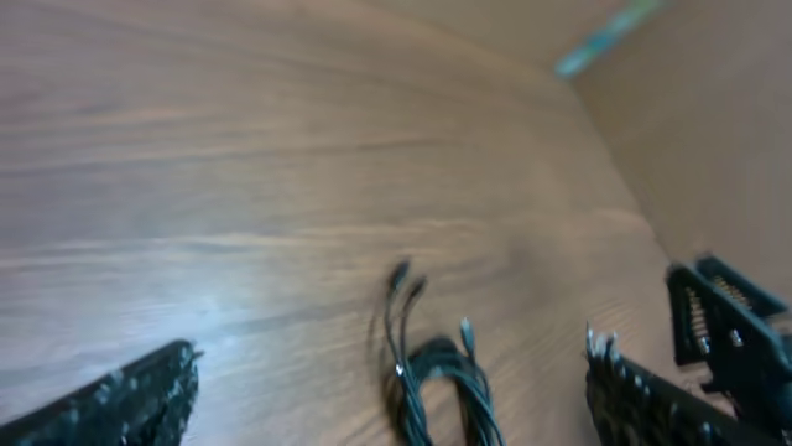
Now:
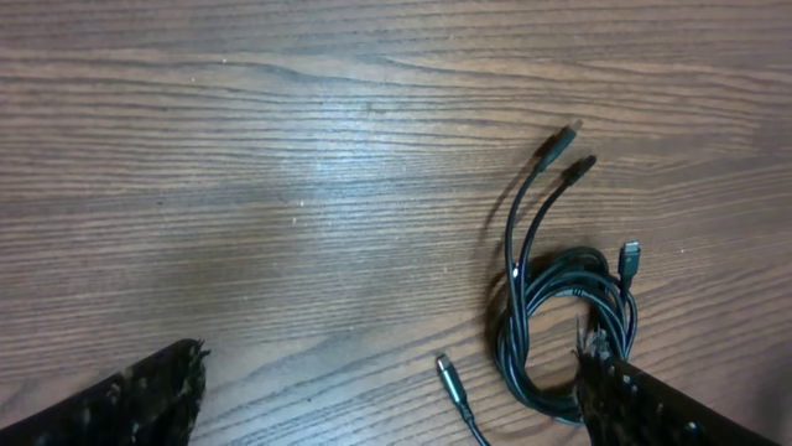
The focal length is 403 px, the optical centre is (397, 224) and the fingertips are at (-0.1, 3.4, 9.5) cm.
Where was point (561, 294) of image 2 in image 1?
[434, 376]
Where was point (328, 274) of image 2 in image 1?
[260, 398]
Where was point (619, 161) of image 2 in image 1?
[440, 280]
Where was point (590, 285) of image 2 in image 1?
[450, 362]
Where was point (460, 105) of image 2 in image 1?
[333, 257]
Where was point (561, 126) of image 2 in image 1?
[399, 263]
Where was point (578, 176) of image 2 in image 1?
[419, 292]
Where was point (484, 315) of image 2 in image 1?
[386, 407]
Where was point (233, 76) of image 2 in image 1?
[170, 252]
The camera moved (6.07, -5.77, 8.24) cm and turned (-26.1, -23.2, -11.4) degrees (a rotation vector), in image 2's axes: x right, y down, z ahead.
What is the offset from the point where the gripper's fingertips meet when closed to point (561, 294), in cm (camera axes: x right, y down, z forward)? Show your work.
Same point in image 1: (434, 376)
Lens distortion: small
Corrected for the turn = (434, 376) rotated by (26.1, 23.2, 11.4) degrees = (592, 212)
Shift in y = 212 - 294 = -82 px
Pixels from centre = 212 - 224 = -12 px
Depth = (focal length * move down - pixels from centre * move ahead) / shift = (403 * (-5.77) - (-12) * 8.24) / (-82) = (-2325.31 - (-98.88)) / (-82) = -2226.43 / (-82) = 27.2 cm
Right of the camera = (x - centre x) * depth / focal length = (561 - 397) * 27.2 / 403 = 11.1 cm
Down from the camera = (y - centre y) * depth / focal length = (294 - 224) * 27.2 / 403 = 4.7 cm
Offset = (right, down, depth) - fingertips = (11.1, 4.7, 27.2) - (-0.1, 3.4, 9.5) = (11.2, 1.3, 17.7) cm
Would closing now pinch that exact spot? no
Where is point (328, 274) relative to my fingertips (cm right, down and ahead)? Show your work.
Same point in image 1: (260, 398)
Lens distortion: small
Corrected for the turn = (260, 398) rotated by (26.1, 23.2, 11.4) degrees = (423, 189)
Shift in x = 423 - 328 = 95 px
Pixels from centre = 423 - 397 = 26 px
Depth = (focal length * move right - pixels from centre * move ahead) / shift = (403 * 6.07 - 26 * 8.24) / 95 = (2446.21 - 214.24) / 95 = 2231.97 / 95 = 23.5 cm
Right of the camera = (x - centre x) * depth / focal length = (328 - 397) * 23.5 / 403 = -4.0 cm
Down from the camera = (y - centre y) * depth / focal length = (274 - 224) * 23.5 / 403 = 2.9 cm
Offset = (right, down, depth) - fingertips = (-4.0, 2.9, 23.5) - (-0.1, 3.4, 9.5) = (-3.9, -0.5, 14.0) cm
Would closing now pinch that exact spot? no
